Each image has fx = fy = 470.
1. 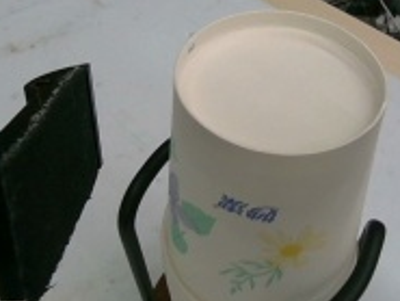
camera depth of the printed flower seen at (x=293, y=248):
13 centimeters.
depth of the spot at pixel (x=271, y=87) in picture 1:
12 centimeters.
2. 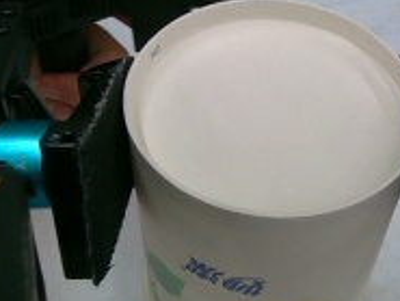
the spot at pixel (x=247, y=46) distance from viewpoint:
9 centimeters.
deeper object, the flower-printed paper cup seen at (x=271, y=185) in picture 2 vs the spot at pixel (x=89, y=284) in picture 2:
The spot at pixel (x=89, y=284) in picture 2.
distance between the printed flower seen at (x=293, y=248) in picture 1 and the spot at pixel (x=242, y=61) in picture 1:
5 centimeters.
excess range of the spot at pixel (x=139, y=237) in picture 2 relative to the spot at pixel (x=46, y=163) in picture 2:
22 centimeters.
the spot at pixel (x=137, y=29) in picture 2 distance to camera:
20 centimeters.
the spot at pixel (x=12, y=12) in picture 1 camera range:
46 centimeters.
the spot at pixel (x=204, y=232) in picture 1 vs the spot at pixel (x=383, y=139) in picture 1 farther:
The spot at pixel (x=383, y=139) in picture 1.
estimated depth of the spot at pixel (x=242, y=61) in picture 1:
13 centimeters.
